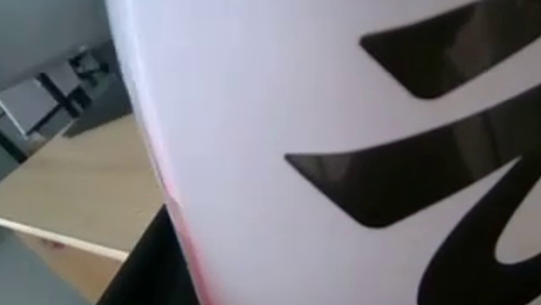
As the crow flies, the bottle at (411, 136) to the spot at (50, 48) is 43 inches.
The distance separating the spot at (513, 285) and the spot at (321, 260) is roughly 1 inch.
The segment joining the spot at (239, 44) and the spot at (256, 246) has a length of 1 inch.
